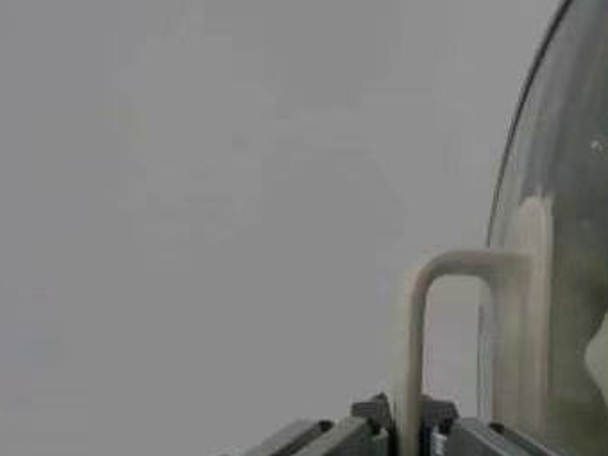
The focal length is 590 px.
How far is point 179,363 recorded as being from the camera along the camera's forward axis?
49.4 cm

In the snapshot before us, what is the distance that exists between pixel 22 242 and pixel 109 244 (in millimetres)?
73

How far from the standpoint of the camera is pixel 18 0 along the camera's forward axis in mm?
555

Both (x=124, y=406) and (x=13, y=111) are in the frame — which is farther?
(x=13, y=111)

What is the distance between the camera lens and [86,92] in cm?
54.0

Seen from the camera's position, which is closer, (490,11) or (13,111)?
(490,11)

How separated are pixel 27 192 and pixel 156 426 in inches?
8.89

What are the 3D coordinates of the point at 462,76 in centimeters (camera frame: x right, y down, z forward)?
(13.5, -12.9, 49.5)

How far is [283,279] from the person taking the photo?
1.628ft

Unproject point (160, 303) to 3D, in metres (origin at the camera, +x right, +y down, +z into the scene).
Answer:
(-0.118, 0.063, 0.505)

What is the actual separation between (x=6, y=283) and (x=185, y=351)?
0.16 meters

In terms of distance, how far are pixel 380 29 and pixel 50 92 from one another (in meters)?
0.29

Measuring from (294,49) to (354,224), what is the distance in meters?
0.16

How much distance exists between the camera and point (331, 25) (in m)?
0.52

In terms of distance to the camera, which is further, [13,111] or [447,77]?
[13,111]

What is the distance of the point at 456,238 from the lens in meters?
0.48

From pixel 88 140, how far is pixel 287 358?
253 mm

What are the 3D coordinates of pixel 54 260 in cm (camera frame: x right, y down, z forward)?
(-20.7, 2.8, 52.1)

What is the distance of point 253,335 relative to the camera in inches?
19.35

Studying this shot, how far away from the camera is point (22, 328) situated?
1.685 ft

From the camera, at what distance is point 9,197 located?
20.95 inches
